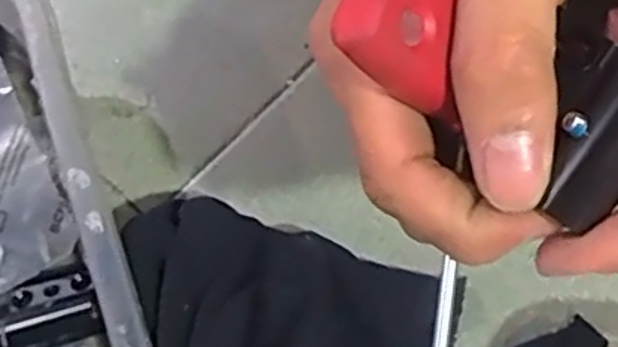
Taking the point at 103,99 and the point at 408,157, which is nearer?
the point at 408,157

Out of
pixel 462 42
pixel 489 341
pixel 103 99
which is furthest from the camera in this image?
pixel 103 99

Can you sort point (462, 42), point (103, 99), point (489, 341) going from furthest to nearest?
1. point (103, 99)
2. point (489, 341)
3. point (462, 42)

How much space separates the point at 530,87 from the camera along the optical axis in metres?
0.18

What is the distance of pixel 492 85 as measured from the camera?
18.2 cm

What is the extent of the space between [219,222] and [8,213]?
0.10 metres

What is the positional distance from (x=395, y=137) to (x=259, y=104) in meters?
0.27

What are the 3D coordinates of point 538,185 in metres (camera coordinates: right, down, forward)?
(0.052, 0.003, 0.186)

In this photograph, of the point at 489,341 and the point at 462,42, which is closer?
the point at 462,42

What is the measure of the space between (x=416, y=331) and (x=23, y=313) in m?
0.18

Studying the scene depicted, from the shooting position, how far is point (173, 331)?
35.4 cm

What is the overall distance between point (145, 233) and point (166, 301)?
0.04 metres

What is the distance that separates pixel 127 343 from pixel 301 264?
0.08m

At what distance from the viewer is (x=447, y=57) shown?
0.624 ft

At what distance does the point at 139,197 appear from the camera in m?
0.45

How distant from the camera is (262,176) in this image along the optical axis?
447 millimetres

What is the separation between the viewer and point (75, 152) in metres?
0.38

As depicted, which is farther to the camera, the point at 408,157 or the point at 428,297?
the point at 428,297

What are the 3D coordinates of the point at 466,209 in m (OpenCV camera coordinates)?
(0.037, 0.008, 0.194)

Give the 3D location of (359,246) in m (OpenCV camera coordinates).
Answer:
(0.027, 0.037, 0.431)

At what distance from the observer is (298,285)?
360 millimetres

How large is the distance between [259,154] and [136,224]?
0.08 metres

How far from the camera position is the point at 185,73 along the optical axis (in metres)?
0.47
